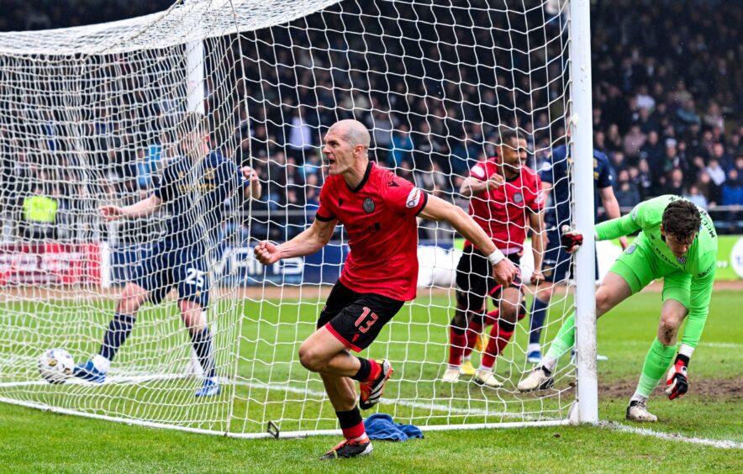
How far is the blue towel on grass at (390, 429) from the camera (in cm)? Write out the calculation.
Opposite edges: (364, 427), (421, 430)
Actual span ≈ 36.2 cm
Apparent span = √((421 − 364)² + (430 − 427)²) = 57 px
Focal length ≈ 1910 px
Depth = focal length × actual span / apparent span = 1910 × 36.2 / 57 = 1213.0 cm
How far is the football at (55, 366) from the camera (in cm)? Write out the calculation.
Opposite edges: (37, 366), (74, 366)
Actual span ≈ 31.1 cm
Apparent span = 74 − 37 = 37 px
Depth = focal length × actual span / apparent span = 1910 × 31.1 / 37 = 1605.4 cm
